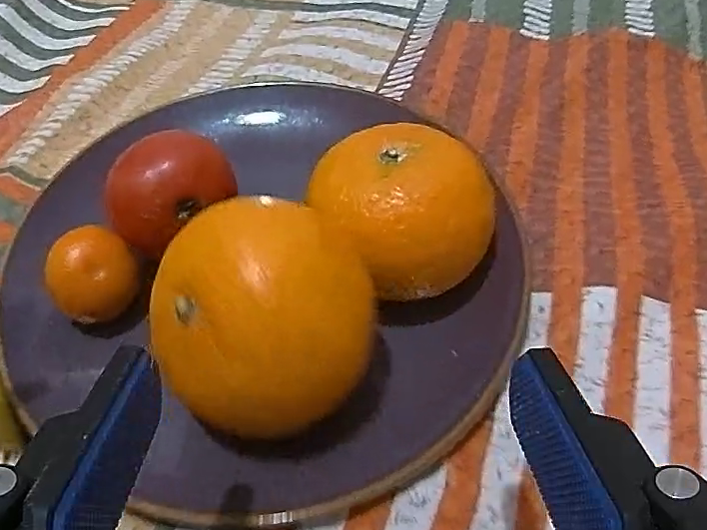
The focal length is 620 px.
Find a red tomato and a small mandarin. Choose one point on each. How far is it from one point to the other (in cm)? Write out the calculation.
Red tomato: pixel (171, 190), depth ≈ 18.1 cm
Small mandarin: pixel (92, 271), depth ≈ 17.4 cm
Offset in the image plane ≈ 3.4 cm
Depth offset = 18.1 - 17.4 = 0.7 cm
Straight-line distance = sqrt(offset in the image plane^2 + depth offset^2) = sqrt(3.4^2 + 0.7^2) = 3.5 cm
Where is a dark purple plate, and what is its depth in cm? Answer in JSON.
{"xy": [478, 344], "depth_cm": 16.7}
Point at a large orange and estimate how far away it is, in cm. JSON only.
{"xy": [263, 317], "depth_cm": 13.1}
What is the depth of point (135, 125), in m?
0.232
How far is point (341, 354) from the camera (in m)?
0.135
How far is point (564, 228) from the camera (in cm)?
20.3
